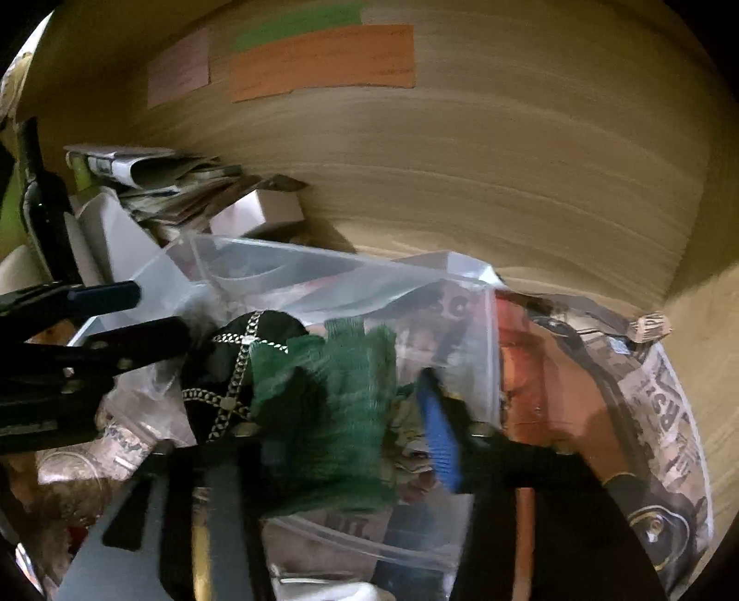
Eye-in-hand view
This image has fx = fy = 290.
Measure the point at (398, 88) to the point at (147, 164), straight line.
A) 25.6 cm
B) 5.8 cm
C) 12.2 cm
Answer: A
The point at (319, 151) is how far from the point at (225, 429)?
A) 24.9 cm
B) 35.5 cm
Answer: A
Find the distance between the point at (398, 88) and the camera.
A) 11.4 cm
B) 18.8 cm
Answer: B
Less than 40 cm from the camera: is that where the point at (505, 117) is?
A) No
B) Yes
Answer: B
Is the point at (147, 164) or the point at (225, 429) the nearer one?
A) the point at (147, 164)
B) the point at (225, 429)
Answer: B
Nearer to camera: the point at (145, 187), or the point at (232, 462)?
A) the point at (145, 187)
B) the point at (232, 462)
Answer: B
i need the depth for the point at (319, 151)
A) 40.4 cm
B) 24.8 cm
Answer: B
Next, the distance between the point at (145, 187) and the point at (232, 462).
A) 46.5 cm
B) 16.3 cm
C) 27.5 cm
Answer: C
